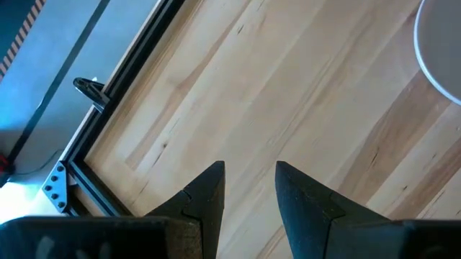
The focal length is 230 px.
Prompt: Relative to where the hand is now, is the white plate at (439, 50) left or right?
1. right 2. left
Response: 1. right

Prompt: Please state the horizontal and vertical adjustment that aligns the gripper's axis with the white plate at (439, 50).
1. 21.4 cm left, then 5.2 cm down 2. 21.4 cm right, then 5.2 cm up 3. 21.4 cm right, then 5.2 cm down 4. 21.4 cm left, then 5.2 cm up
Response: 2. 21.4 cm right, then 5.2 cm up

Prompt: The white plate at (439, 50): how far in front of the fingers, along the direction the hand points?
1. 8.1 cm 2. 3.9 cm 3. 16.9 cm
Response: 3. 16.9 cm

